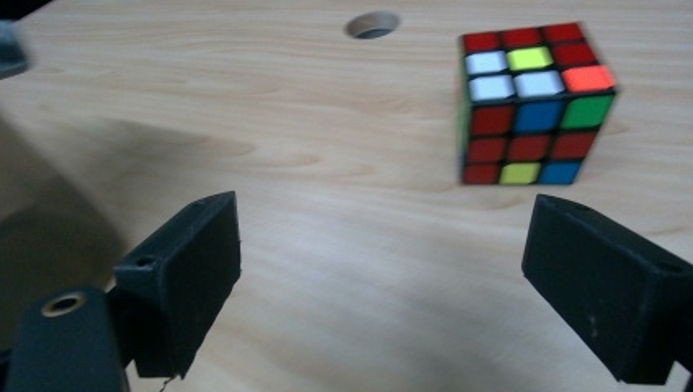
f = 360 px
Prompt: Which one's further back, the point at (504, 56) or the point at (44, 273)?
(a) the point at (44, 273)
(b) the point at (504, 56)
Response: a

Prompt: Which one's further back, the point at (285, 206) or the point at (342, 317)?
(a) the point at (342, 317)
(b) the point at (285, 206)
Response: b

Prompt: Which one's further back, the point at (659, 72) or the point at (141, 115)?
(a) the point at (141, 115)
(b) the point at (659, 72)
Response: a

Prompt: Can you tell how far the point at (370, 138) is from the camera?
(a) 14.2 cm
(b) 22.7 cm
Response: b

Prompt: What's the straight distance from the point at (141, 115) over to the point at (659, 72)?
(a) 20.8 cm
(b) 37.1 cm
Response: b

